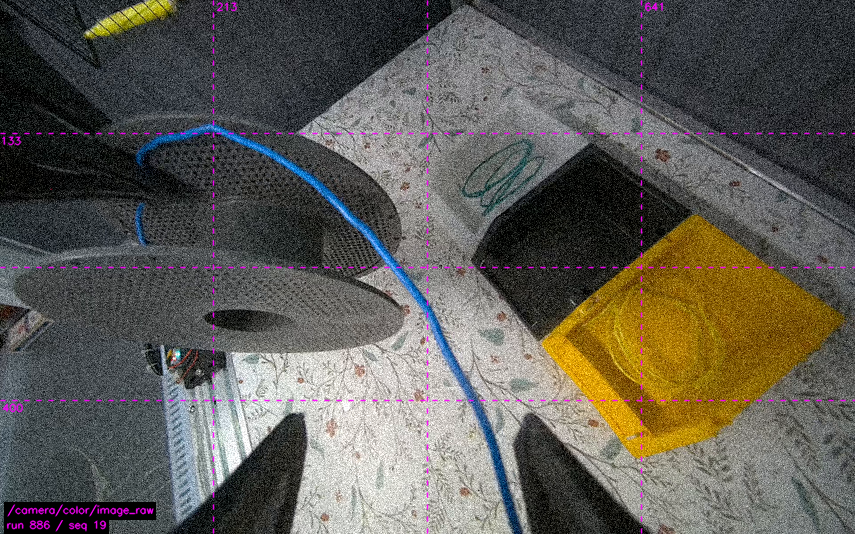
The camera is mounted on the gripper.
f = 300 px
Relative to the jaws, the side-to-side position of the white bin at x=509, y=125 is 0.140 m right.
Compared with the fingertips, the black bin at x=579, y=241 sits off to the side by 0.216 m right.
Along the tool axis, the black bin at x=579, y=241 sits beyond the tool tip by 0.286 m.
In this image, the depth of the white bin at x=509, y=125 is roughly 0.416 m.
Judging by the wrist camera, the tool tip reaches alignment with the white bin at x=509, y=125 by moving up.
